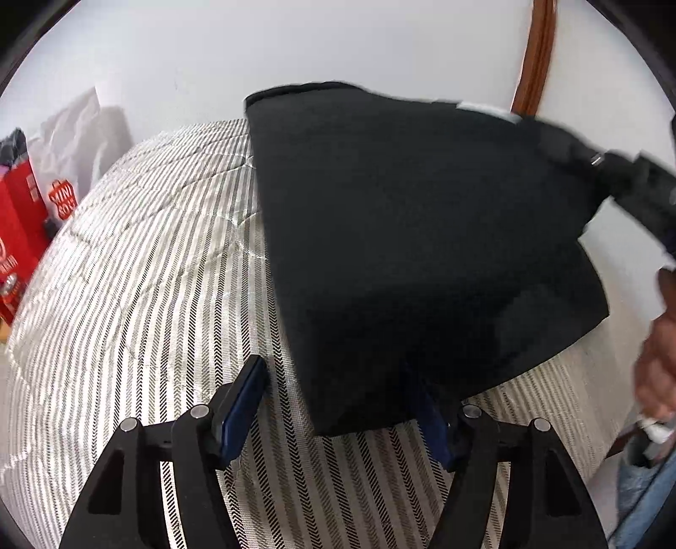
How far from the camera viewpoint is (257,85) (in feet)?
1.229

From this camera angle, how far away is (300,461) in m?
0.092

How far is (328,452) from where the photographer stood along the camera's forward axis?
0.317ft

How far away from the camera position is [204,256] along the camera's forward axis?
161mm

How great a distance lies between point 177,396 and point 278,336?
0.061m

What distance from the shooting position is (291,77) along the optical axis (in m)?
0.377

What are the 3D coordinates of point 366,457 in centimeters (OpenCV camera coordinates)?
(1.4, 7.3, 9.7)

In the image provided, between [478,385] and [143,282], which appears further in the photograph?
[143,282]

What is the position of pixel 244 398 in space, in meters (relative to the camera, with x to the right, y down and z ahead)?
(-0.033, 0.039, 0.086)

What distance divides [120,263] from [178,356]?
10.5 cm

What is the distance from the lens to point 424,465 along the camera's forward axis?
94 millimetres

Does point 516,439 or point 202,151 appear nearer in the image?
point 516,439

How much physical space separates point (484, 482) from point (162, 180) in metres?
0.351

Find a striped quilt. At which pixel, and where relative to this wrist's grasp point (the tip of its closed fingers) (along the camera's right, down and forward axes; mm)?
[148, 271], offset (-129, -49, 17)

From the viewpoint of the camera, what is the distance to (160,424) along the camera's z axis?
0.066m

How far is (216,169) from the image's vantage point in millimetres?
250

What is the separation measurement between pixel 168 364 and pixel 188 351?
13 mm

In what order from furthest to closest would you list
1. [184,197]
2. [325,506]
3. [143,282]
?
[184,197] → [143,282] → [325,506]

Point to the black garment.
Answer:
(414, 237)
